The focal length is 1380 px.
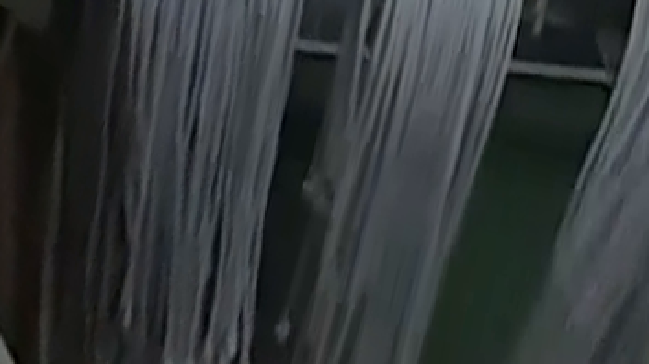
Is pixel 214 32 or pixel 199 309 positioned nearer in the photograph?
pixel 214 32

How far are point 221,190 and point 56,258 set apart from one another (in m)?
0.138

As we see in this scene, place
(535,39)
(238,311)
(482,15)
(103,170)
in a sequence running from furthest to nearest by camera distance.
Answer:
(535,39) → (238,311) → (103,170) → (482,15)

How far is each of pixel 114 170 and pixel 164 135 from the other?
0.050 m

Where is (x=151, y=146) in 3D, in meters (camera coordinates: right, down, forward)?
(-0.100, -0.021, 0.796)

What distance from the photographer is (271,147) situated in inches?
31.72

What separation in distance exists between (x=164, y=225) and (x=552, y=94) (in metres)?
0.644

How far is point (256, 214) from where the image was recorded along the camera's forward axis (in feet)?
2.777

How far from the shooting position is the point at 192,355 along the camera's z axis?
0.925 metres

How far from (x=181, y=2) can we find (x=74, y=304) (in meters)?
0.266

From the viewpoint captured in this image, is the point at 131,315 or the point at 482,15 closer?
the point at 482,15

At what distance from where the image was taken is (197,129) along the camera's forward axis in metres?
0.782

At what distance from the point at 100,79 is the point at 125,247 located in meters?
0.125

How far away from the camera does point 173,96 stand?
77.0cm

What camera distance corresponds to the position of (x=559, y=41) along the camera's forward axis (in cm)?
138.7

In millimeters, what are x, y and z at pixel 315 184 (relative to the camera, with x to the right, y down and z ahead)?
(-7, 2, 987)

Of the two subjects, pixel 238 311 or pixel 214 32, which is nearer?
pixel 214 32

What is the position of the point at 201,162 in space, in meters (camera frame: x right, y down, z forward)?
(-0.072, -0.011, 0.802)

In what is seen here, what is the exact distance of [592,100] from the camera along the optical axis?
1398 millimetres

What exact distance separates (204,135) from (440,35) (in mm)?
147

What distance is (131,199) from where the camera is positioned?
32.68 inches

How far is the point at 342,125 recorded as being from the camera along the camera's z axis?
0.828m

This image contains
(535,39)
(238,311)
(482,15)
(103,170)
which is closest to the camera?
(482,15)
